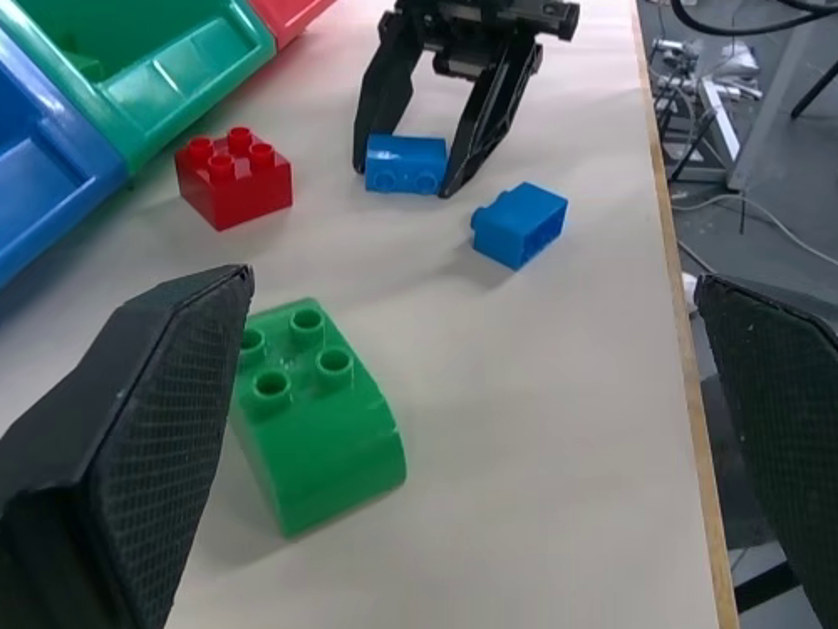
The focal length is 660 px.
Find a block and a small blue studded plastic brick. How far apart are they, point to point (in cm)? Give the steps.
Block: pixel (314, 423), depth ≈ 14.5 cm
Small blue studded plastic brick: pixel (522, 222), depth ≈ 22.4 cm
Difference in the image plane ≈ 7.4 cm
Depth difference = 22.4 - 14.5 = 7.9 cm
Straight-line distance = √(difference in the image plane² + depth difference²) = √(7.4² + 7.9²) = 10.8 cm
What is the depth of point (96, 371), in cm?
6.6
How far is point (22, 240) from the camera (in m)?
0.168
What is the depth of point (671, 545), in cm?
14.4
